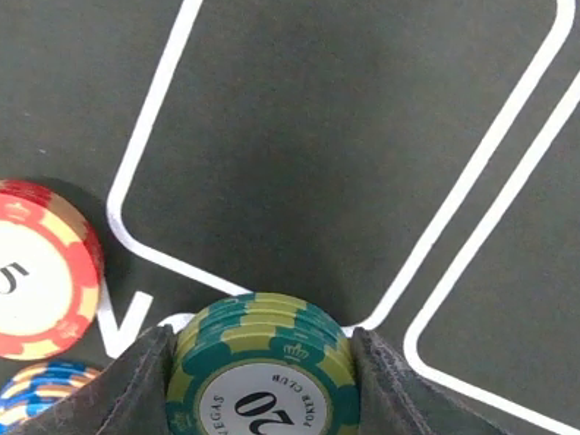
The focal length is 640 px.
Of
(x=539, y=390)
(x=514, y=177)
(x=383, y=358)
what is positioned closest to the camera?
(x=383, y=358)

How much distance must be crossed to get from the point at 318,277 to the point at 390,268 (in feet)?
0.056

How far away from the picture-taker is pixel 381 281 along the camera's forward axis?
0.153 metres

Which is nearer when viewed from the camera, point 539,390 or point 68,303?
point 68,303

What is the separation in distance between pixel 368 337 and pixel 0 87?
0.313 feet

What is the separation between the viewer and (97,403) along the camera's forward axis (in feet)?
0.309

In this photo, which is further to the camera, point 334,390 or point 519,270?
point 519,270

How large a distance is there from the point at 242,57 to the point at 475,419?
84 millimetres

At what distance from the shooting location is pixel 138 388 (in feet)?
0.331

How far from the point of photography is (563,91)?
5.33 inches

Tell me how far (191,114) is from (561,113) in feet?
0.257

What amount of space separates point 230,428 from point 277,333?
24 millimetres

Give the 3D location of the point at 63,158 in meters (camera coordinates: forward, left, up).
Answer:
(0.142, 0.051, 0.013)

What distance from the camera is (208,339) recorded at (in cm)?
12.7

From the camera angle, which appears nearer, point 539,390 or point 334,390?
point 334,390

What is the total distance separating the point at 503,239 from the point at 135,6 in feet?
0.311

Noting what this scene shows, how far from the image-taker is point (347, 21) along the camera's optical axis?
0.131 m

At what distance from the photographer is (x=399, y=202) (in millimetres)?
145

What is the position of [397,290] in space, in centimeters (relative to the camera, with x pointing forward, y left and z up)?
(15.4, -2.6, -1.8)

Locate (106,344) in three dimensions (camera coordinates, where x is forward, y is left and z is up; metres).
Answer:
(0.161, 0.047, -0.033)

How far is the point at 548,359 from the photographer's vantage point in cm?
16.1

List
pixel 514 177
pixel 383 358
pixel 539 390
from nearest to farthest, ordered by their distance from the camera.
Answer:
pixel 383 358
pixel 514 177
pixel 539 390

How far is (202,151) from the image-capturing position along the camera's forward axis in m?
0.141
